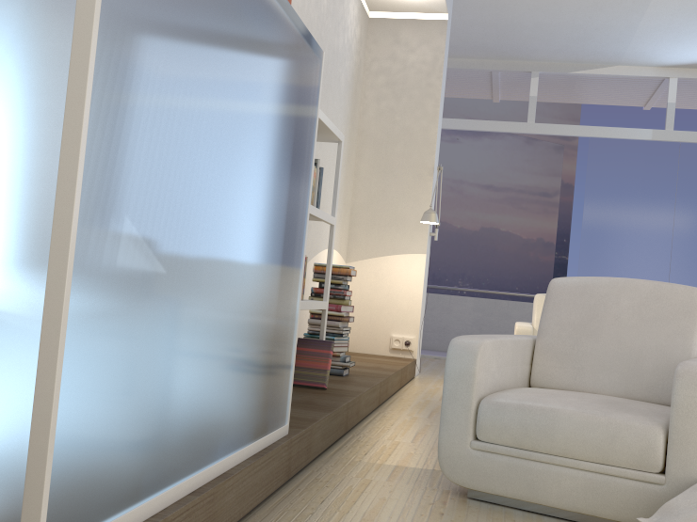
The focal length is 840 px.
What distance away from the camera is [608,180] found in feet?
31.6

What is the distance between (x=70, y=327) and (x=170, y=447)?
1.94ft

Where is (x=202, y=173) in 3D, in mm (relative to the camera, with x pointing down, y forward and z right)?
(-206, 1959, -342)

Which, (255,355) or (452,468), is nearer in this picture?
(255,355)

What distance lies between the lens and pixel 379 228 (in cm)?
743

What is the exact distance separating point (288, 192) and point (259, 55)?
1.81 ft

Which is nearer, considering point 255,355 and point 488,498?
point 255,355

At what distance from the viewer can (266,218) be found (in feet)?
8.21

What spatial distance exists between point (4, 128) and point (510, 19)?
302 inches

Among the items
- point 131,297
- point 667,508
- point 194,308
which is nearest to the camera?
point 131,297

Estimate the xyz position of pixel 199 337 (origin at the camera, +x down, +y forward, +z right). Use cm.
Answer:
(19, 203, -36)

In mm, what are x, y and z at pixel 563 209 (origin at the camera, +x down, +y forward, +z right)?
(-1068, 17251, 4435)

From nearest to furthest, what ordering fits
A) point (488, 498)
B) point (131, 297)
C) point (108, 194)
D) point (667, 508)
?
point (108, 194) < point (131, 297) < point (667, 508) < point (488, 498)

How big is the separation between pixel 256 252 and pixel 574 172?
15.8 metres

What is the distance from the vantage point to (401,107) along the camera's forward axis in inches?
293

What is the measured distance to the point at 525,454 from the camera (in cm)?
287

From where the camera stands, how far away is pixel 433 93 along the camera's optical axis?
7409 millimetres

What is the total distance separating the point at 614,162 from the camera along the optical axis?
9.62 meters

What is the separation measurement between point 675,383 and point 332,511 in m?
1.16

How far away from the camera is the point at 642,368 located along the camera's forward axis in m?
3.22

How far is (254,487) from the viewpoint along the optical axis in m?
2.52

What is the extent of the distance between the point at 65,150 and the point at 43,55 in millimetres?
173

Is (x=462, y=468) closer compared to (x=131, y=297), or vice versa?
(x=131, y=297)
